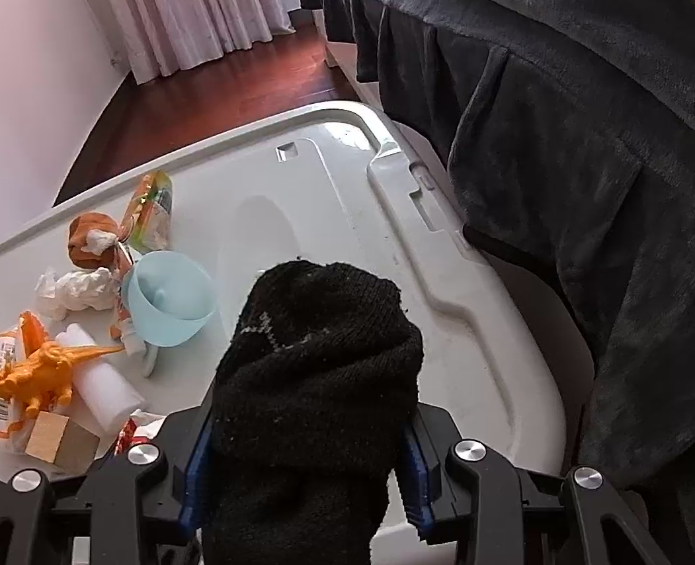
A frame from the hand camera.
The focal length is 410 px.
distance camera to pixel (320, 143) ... 39.6 cm.
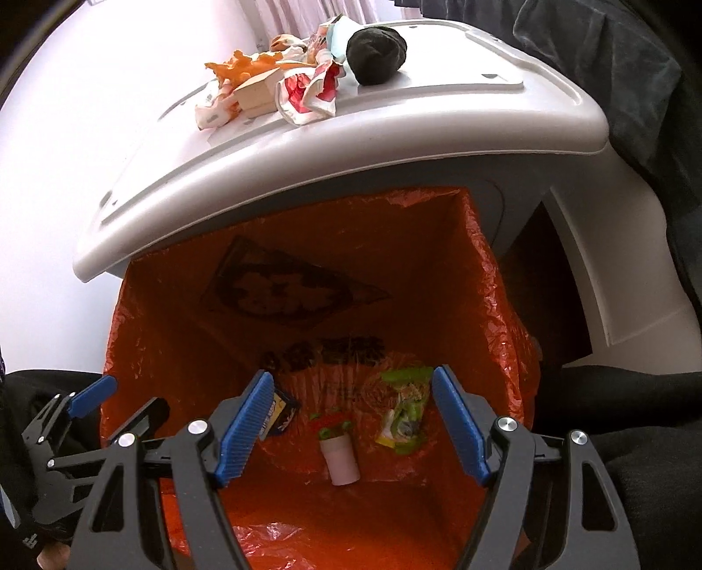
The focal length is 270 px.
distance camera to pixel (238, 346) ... 38.6 cm.
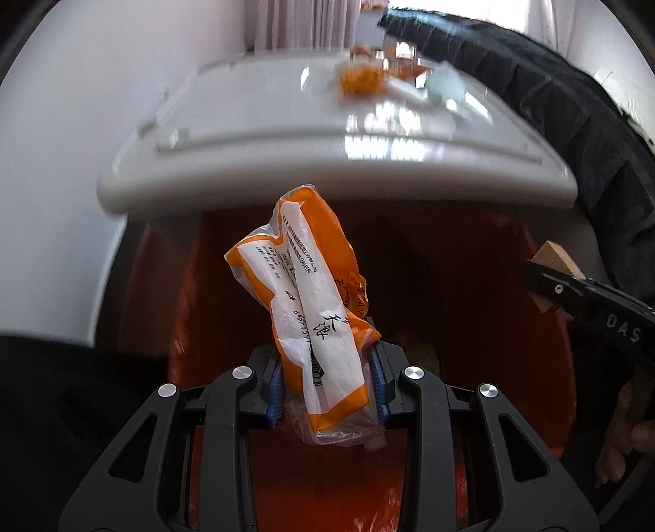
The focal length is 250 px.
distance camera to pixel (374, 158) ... 18.7 cm.
